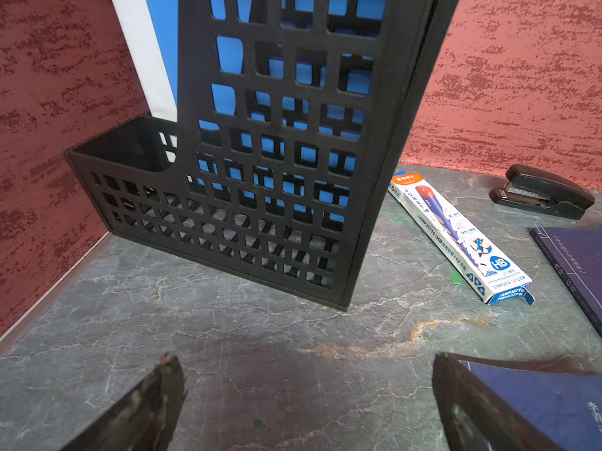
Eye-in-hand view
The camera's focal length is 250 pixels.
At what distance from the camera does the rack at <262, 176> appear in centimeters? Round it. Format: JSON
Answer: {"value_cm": 17}
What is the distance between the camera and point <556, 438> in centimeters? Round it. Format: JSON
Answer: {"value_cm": 15}
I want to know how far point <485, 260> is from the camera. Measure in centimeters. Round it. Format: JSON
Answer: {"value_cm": 25}
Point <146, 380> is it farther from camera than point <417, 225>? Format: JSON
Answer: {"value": false}
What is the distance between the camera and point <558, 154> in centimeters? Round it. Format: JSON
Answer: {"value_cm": 38}
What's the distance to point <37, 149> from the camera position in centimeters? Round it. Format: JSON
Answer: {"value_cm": 25}
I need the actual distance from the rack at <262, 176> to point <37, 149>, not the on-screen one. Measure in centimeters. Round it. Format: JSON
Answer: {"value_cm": 25}
